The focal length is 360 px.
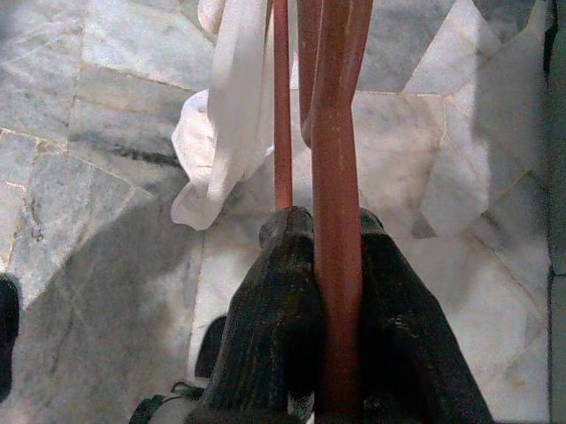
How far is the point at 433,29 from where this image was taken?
799 millimetres

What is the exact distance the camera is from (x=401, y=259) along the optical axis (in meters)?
0.067

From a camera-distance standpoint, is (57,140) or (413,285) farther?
(57,140)

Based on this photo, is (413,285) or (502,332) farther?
(502,332)

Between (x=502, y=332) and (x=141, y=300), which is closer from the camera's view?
(x=141, y=300)

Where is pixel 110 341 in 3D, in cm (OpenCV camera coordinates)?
(-29.1, 21.8, 59.2)

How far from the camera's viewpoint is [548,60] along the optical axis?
819 millimetres

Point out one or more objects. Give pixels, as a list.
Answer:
- smooth reddish plastic hanger [339,133]

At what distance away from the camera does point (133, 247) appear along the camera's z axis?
24.56 inches

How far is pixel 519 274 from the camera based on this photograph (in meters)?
0.754

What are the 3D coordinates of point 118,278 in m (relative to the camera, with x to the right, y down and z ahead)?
(-0.286, 0.118, 0.611)

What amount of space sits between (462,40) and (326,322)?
936 mm

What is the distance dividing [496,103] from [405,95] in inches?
8.71

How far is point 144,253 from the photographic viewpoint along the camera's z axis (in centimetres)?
62.5

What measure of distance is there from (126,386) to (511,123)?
934 millimetres

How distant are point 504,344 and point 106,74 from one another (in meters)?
0.946

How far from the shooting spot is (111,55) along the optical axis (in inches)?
26.83

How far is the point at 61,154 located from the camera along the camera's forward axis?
2.077 feet
